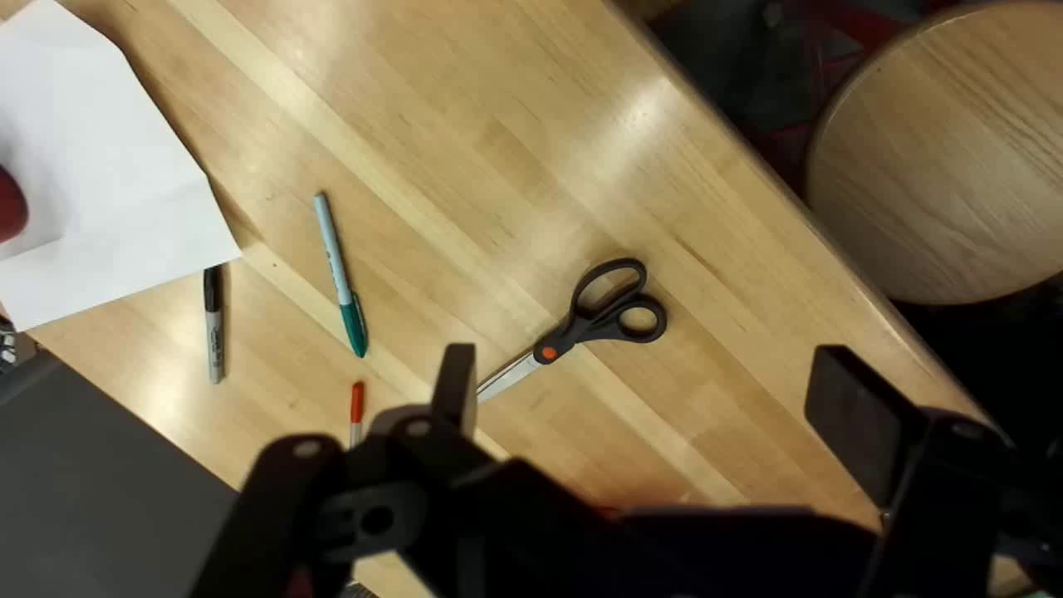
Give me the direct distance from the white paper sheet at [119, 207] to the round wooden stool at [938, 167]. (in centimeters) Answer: 84.0 centimetres
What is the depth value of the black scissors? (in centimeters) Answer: 44.2 centimetres
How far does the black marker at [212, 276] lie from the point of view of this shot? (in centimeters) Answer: 49.8 centimetres
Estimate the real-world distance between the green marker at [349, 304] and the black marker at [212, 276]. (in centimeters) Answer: 12.3 centimetres
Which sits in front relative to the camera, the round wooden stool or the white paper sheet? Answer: The white paper sheet
